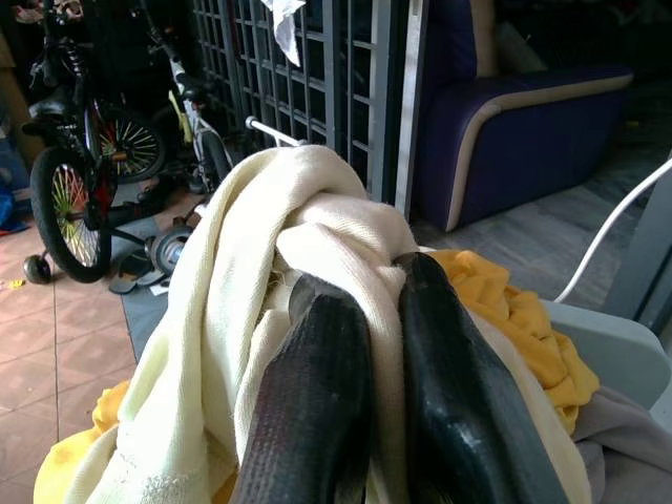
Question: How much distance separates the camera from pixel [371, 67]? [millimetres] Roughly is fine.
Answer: Close to 970 millimeters.

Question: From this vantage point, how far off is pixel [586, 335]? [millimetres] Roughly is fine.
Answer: Looks like 295 millimeters.

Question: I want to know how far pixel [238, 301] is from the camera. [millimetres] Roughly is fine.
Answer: About 95 millimeters from the camera.

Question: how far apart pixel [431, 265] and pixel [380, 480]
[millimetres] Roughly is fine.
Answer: I get 38 millimeters.

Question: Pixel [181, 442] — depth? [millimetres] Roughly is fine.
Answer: The camera is 97 millimeters from pixel [181, 442].

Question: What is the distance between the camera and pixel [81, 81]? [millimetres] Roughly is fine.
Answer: That's 1290 millimeters.

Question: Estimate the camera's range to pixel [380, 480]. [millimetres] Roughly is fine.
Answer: The camera is 64 millimeters from pixel [380, 480].

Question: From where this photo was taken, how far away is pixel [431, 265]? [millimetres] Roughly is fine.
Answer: It's roughly 82 millimeters from the lens.

